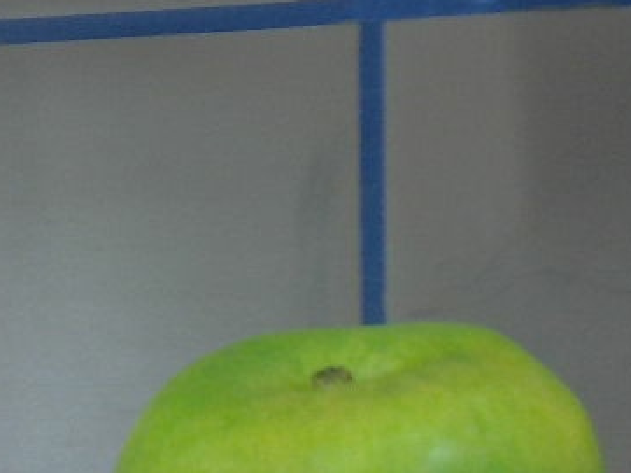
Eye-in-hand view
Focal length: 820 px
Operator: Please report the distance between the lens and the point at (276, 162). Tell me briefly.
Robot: About 32.1 cm from the camera.
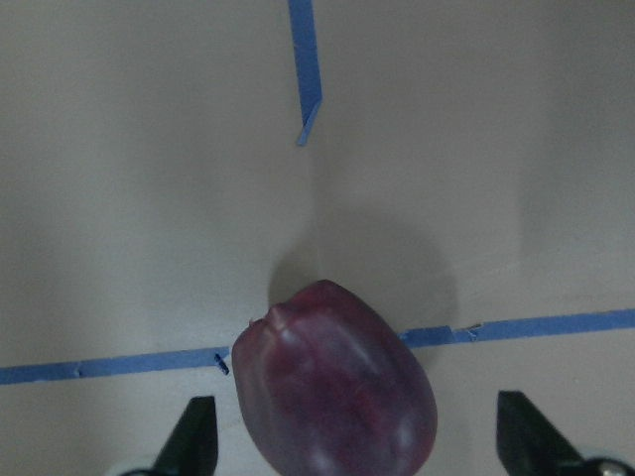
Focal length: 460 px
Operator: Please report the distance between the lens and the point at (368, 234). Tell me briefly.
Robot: About 21.5 cm from the camera.
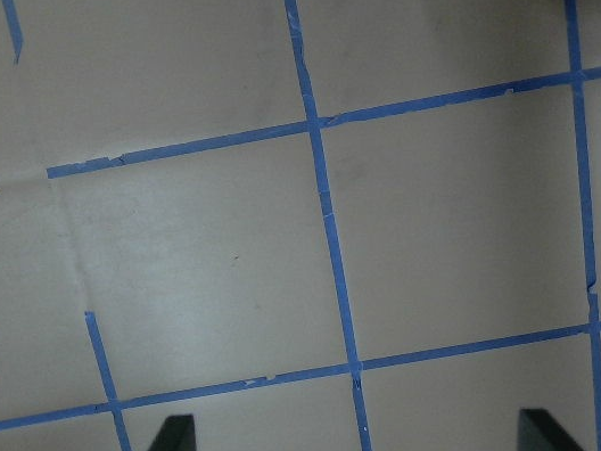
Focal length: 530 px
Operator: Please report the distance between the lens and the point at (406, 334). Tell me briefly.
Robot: About 51.4 cm from the camera.
